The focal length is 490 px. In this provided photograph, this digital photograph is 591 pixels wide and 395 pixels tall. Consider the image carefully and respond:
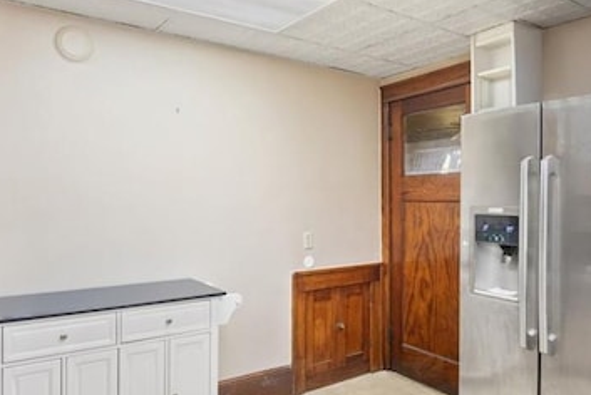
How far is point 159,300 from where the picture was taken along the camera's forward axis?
96.8 inches

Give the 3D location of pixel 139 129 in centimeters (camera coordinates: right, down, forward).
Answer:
(-92, -40, 288)

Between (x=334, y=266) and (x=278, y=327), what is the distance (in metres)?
0.65

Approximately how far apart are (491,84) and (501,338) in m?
1.61

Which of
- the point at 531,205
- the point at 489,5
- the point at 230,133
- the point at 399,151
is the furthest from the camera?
the point at 399,151

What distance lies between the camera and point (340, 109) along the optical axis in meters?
3.84

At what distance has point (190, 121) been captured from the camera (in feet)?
10.1

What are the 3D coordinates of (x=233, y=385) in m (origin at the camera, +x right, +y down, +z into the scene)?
(-0.41, 1.24, 3.21)

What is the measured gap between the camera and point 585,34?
2.77 m

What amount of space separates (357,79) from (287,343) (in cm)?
212

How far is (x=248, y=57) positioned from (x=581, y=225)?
2257 millimetres

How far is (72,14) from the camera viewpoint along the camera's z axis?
2660mm

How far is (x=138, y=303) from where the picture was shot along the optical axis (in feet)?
7.84

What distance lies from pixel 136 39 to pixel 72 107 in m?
0.56

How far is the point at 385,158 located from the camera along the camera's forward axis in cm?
404

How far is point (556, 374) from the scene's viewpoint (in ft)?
6.79

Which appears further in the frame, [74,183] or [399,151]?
[399,151]

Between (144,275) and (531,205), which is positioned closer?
(531,205)

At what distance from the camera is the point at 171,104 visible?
3002mm

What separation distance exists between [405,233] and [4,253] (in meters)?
2.77

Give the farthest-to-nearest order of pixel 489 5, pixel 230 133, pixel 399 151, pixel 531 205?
pixel 399 151, pixel 230 133, pixel 489 5, pixel 531 205

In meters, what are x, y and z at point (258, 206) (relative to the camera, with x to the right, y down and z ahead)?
(-0.26, 0.07, 3.39)

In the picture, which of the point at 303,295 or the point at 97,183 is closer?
the point at 97,183
